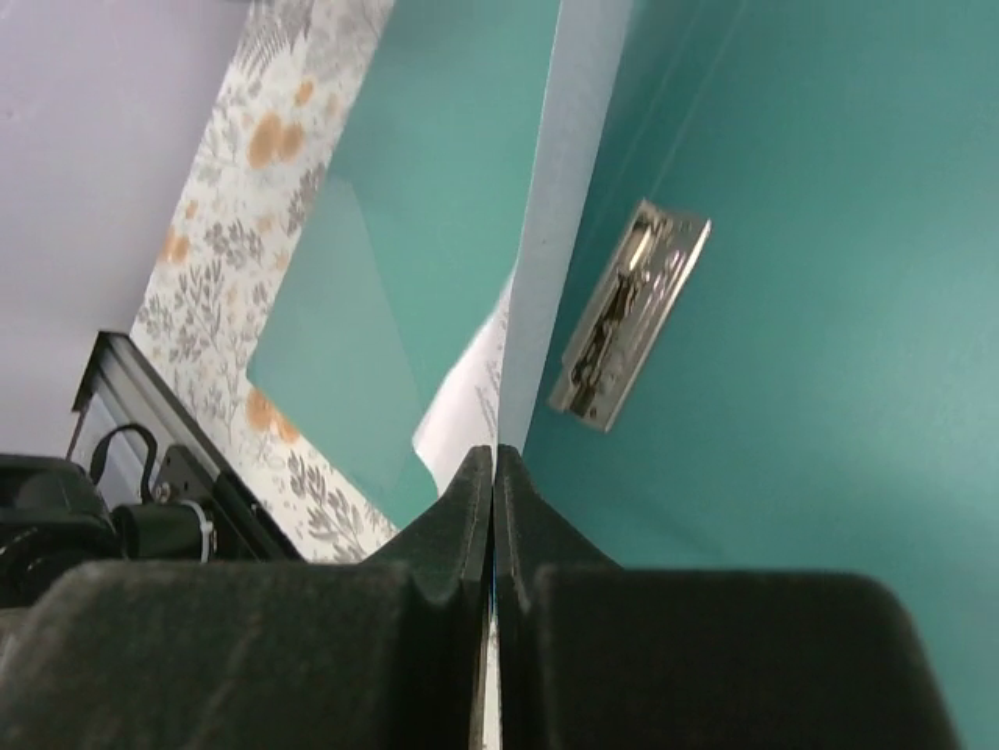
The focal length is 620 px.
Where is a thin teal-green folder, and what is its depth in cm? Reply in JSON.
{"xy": [403, 257], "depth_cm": 36.7}
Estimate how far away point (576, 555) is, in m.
0.081
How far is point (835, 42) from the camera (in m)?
0.234
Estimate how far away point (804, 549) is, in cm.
21.3
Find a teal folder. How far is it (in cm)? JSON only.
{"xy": [809, 417], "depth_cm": 21.9}
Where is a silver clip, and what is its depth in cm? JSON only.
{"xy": [647, 272], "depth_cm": 26.7}
